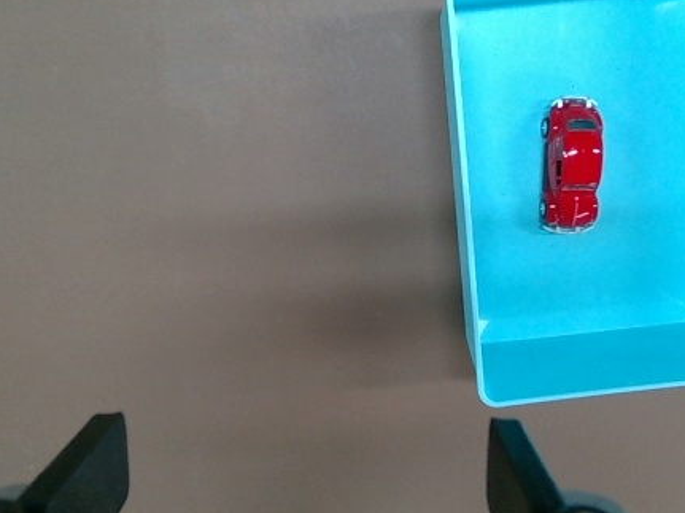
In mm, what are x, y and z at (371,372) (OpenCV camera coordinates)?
(27, 106, 577)

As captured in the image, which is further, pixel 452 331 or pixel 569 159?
pixel 452 331

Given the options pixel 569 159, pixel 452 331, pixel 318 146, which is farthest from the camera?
pixel 452 331

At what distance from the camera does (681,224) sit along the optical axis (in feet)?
1.766

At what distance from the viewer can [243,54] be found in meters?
0.514

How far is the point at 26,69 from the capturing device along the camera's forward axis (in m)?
0.520

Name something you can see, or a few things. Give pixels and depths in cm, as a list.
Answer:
- bin [620,280]: 55.1 cm

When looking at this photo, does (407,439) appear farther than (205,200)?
Yes

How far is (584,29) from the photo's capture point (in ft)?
1.645

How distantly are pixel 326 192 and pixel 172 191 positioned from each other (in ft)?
0.446

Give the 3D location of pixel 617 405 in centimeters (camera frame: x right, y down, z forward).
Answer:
(25.8, 13.9, 58.0)

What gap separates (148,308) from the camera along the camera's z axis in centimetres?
56.7

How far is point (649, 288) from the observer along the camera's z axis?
55.2 cm

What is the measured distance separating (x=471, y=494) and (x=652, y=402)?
19.2cm

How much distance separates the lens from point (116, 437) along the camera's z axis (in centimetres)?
14.8

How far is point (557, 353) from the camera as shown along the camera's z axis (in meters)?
0.535

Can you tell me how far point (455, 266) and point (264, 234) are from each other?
0.173 meters

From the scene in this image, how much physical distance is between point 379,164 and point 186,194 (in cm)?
17.1
